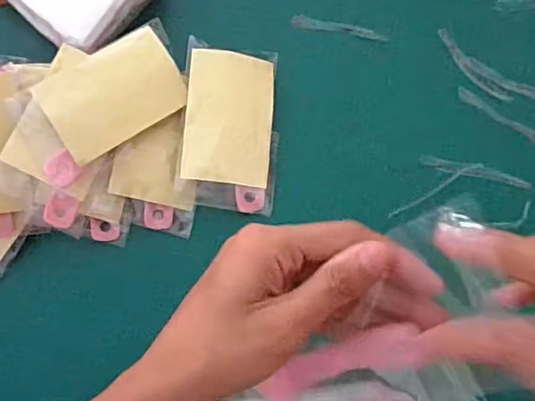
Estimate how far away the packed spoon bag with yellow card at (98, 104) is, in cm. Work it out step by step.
Edge pixels: (50, 123), (170, 53)
True span ≈ 9.2 cm
Span in pixels = sqrt((170 - 50)^2 + (123 - 53)^2) = 139 px
Focal length ≈ 560 px
Distance from the camera = focal length * true span / span in pixels = 560 * 9.2 / 139 = 37.1 cm
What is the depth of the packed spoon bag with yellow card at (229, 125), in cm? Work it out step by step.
Edge pixels: (232, 51), (225, 209)
True span ≈ 10.9 cm
Span in pixels = sqrt((232 - 225)^2 + (209 - 51)^2) = 158 px
Distance from the camera = focal length * true span / span in pixels = 560 * 10.9 / 158 = 38.6 cm
